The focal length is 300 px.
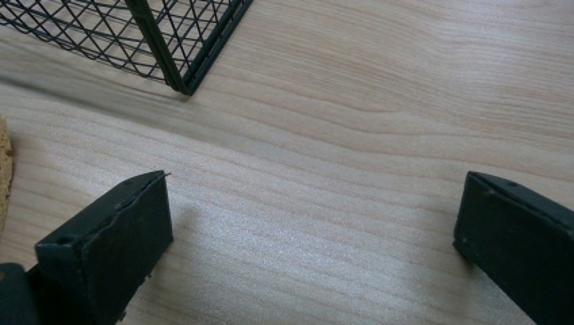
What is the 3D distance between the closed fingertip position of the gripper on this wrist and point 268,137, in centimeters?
2.2

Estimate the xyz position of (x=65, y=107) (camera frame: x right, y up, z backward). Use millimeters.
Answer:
(-91, 22, -120)

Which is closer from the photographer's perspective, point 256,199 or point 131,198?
point 131,198

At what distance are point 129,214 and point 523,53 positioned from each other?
0.167 meters

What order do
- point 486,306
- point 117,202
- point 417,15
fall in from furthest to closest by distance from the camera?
1. point 417,15
2. point 486,306
3. point 117,202

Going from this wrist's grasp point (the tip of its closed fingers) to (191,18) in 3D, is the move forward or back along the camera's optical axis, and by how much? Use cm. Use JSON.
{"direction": "forward", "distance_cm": 2.9}

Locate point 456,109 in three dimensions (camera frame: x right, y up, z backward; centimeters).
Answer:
(6.8, 2.1, -11.8)

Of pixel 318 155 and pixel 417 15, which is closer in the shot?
pixel 318 155

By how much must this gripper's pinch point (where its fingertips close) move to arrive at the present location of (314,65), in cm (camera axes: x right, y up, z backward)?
(0.4, 4.9, -1.6)

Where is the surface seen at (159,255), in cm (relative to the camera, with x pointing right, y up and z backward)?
(-3.3, -2.4, -7.6)

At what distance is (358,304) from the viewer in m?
0.086

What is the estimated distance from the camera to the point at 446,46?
0.438 ft

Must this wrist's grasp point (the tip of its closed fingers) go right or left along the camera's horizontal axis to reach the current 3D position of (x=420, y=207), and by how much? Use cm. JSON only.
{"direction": "right", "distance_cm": 3.7}

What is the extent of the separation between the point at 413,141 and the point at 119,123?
0.114 meters

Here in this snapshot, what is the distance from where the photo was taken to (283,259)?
0.303 feet

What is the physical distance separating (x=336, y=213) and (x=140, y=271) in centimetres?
6.0

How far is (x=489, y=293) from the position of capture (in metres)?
0.087

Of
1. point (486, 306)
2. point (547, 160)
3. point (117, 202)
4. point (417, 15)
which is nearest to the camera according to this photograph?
point (117, 202)

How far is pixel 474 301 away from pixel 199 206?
0.090 m

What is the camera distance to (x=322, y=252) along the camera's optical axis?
0.306 ft

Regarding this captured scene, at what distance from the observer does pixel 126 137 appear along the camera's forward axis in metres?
0.113

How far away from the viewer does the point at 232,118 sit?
117 millimetres

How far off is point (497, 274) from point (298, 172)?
2.48 inches

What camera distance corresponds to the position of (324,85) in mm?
123

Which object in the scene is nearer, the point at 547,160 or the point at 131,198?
the point at 131,198

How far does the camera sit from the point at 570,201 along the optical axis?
100mm

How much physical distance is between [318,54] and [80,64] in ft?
0.350
